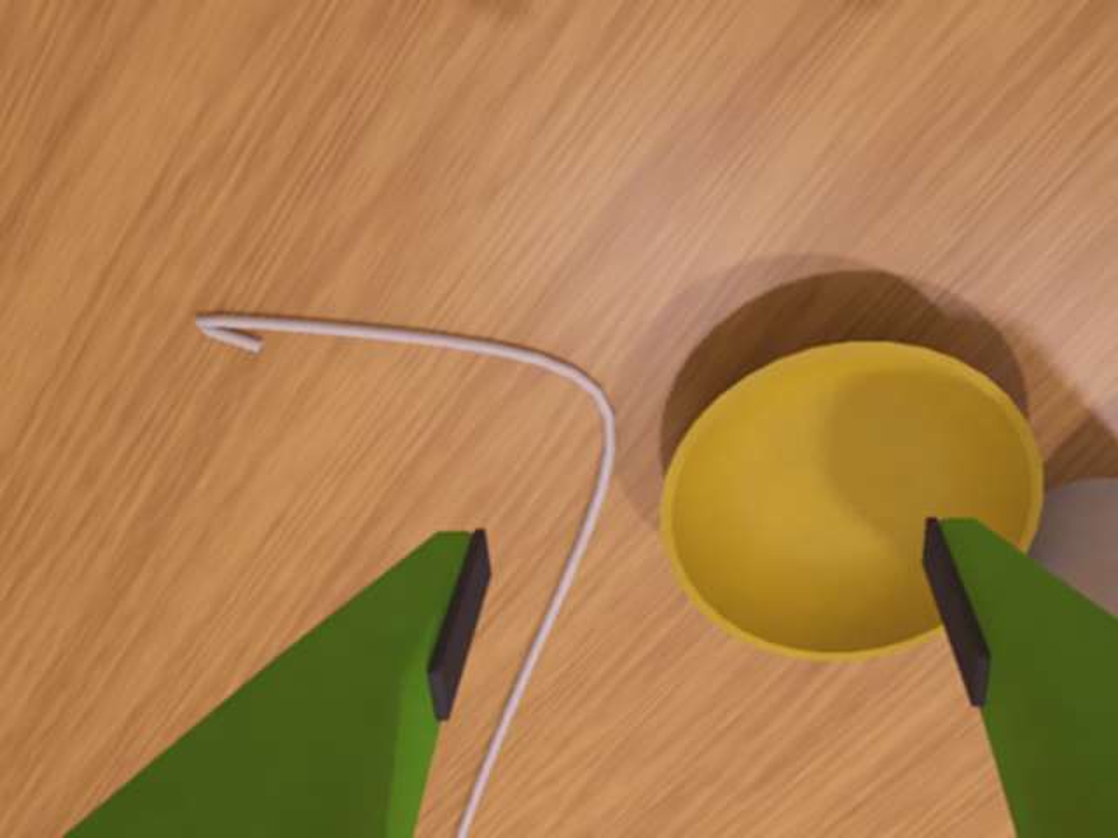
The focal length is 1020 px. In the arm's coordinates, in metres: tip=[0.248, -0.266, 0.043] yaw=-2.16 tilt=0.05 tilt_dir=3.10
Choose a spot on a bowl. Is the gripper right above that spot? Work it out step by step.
Bowl: at (842, 496)
Spot straight below the gripper: (685, 234)
Offset right in the picture ≈ 0.043 m
Offset up in the picture ≈ -0.078 m
Picture right, in the arm's axes = (cos(yaw), sin(yaw)) = (cos(-2.16), sin(-2.16)) = (-0.556, -0.831)
Picture up, in the arm's axes = (-sin(yaw), cos(yaw)) = (0.831, -0.556)
Move = offset right * picture right + offset up * picture up = 0.043 * (-0.556, -0.831) + (-0.078) * (0.831, -0.556) = (-0.089, 0.008) m
Target = tip + move = (0.248, -0.266) + (-0.089, 0.008) = (0.159, -0.258) m
Distance to move = sqrt((-0.089)^2 + 0.008^2) = 0.089 m
Lined up (within 0.02 m)? 0.089 >= 0.02, so no
